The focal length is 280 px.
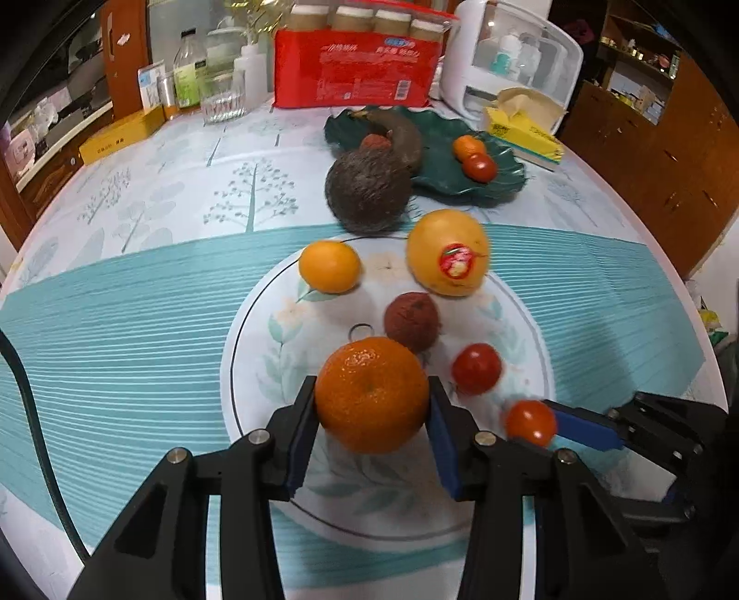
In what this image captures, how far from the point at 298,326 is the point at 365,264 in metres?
0.064

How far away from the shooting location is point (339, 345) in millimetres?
157

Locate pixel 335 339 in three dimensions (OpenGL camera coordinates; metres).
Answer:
(-0.018, -0.015, -0.158)

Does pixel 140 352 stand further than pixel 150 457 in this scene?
Yes

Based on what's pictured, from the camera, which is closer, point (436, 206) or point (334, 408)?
point (334, 408)

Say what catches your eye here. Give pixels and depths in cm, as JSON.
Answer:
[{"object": "round white mat", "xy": [259, 351], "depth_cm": 14.9}, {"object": "large orange mandarin", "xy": [372, 395], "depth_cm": 9.4}]

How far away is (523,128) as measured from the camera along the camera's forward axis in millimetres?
319

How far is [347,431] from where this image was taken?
9.4 cm

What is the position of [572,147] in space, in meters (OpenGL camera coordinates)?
(1.532, 1.240, -1.438)

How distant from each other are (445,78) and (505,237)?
449 millimetres

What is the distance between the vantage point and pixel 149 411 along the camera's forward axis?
11.9 centimetres

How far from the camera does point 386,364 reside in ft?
0.327

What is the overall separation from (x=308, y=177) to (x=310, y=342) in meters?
0.175

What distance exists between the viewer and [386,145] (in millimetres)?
245

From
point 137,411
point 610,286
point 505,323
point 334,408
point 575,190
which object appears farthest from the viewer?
point 575,190

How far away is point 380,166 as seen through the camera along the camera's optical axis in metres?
0.167

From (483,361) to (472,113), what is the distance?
52.9 cm

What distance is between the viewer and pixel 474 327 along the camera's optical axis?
0.172 m
